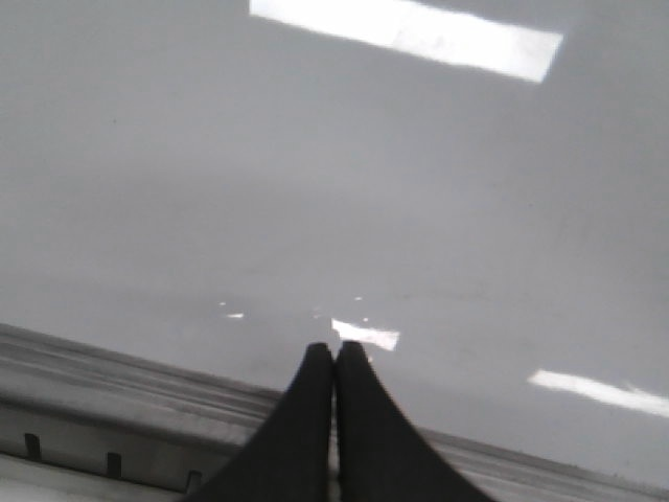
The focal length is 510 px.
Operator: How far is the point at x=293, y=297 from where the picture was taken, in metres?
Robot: 0.162 metres
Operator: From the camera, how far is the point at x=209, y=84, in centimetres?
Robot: 16.1 centimetres
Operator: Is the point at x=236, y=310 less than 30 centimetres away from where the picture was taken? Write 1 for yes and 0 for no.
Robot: 1
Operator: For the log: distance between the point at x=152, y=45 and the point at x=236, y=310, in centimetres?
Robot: 8.6 centimetres
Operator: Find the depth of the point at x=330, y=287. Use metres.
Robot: 0.163 metres
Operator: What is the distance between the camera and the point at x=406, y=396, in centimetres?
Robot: 16.4 centimetres
